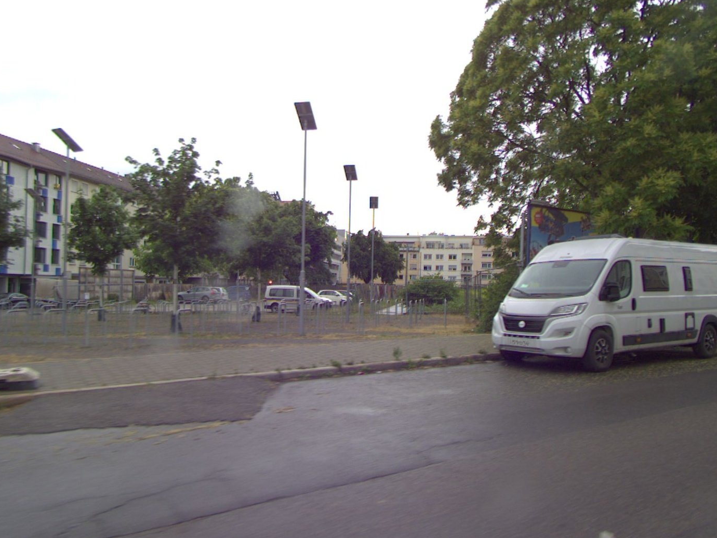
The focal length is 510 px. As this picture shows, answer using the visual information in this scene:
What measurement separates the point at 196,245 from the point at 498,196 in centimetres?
1007

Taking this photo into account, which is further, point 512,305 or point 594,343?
point 512,305

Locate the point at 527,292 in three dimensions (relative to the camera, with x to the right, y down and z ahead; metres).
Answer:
(3.27, 0.44, 10.32)

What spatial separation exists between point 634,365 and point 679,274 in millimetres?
2659

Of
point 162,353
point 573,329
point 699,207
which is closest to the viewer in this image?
point 573,329

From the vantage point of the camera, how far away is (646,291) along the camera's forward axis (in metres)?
10.6

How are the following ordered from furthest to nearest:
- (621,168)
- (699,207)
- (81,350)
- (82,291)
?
(82,291)
(699,207)
(621,168)
(81,350)

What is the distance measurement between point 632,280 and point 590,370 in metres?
2.17

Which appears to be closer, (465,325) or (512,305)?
(512,305)

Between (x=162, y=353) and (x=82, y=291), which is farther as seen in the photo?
(x=82, y=291)

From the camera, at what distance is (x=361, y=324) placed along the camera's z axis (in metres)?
17.8

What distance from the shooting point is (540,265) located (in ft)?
39.0

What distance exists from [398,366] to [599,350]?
3.67m

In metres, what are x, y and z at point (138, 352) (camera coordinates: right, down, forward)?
(-4.75, 1.72, 10.65)

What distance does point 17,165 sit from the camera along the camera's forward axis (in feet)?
160

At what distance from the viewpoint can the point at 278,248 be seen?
23.6m

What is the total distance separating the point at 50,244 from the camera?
54.5 m

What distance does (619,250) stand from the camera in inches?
405

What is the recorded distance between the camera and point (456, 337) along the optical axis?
502 inches

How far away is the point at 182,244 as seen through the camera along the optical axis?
15.5 m

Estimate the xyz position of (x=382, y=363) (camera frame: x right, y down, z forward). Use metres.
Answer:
(0.42, 1.67, 9.43)

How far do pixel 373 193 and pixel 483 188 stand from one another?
12585mm

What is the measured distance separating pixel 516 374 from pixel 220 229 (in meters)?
11.4
